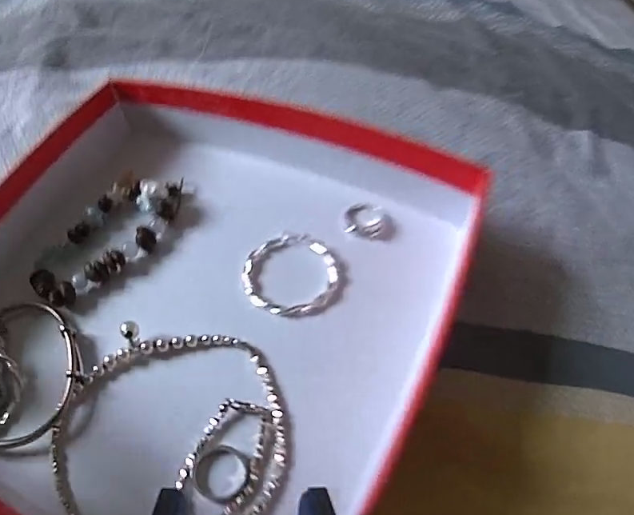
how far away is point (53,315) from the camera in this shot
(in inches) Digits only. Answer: 7.6
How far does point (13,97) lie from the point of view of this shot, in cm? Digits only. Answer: 30.0
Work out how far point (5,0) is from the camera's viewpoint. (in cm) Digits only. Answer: 47.0
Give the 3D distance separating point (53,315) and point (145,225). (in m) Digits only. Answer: 0.061
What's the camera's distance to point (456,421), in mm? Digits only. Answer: 174
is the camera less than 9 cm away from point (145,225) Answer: No.
